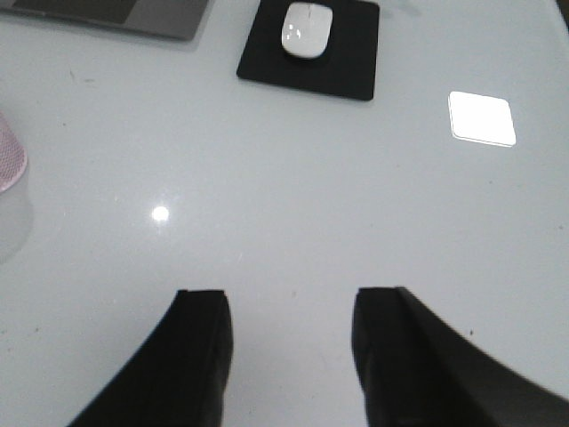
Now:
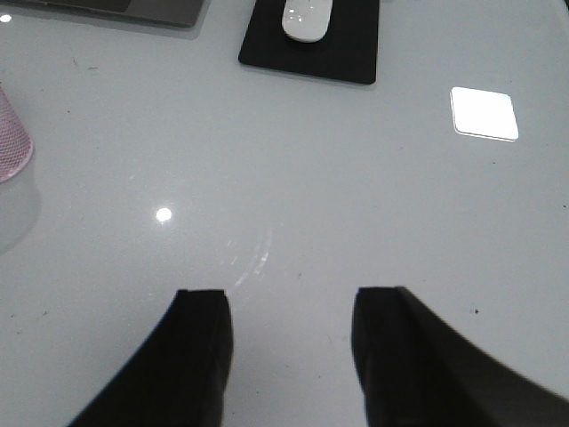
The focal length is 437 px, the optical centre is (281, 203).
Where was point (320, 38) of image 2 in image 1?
[319, 55]
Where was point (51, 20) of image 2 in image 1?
[48, 29]
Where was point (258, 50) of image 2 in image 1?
[256, 65]
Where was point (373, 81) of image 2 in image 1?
[372, 97]
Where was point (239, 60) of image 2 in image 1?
[237, 74]
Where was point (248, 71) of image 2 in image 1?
[246, 85]
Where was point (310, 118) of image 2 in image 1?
[308, 133]
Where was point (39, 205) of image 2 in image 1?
[33, 219]
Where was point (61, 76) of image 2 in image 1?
[58, 87]
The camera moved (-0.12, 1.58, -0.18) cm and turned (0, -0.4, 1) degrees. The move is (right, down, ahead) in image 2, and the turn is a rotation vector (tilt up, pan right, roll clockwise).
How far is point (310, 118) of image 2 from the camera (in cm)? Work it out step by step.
In image 1: (308, 133)
Lens distortion: small
Corrected for the turn = (308, 133) rotated by (0, 0.4, -1) degrees = (310, 132)
Disparity in y = 132 − 118 = 14 px
Pixels from centre = 132 − 203 = -71 px
Depth = (focal length × move down − pixels from centre × move ahead) / disparity = (437 × 1.58 − (-71) × (-0.18)) / 14 = (690.46 − 12.78) / 14 = 677.68 / 14 = 48.4 cm
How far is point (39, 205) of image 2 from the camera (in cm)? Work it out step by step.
In image 1: (33, 219)
Lens distortion: small
Corrected for the turn = (33, 219) rotated by (0, 0.4, -1) degrees = (37, 223)
Disparity in y = 223 − 205 = 18 px
Pixels from centre = 223 − 203 = 20 px
Depth = (focal length × move down − pixels from centre × move ahead) / disparity = (437 × 1.58 − 20 × (-0.18)) / 18 = (690.46 − (-3.6)) / 18 = 694.06 / 18 = 38.6 cm
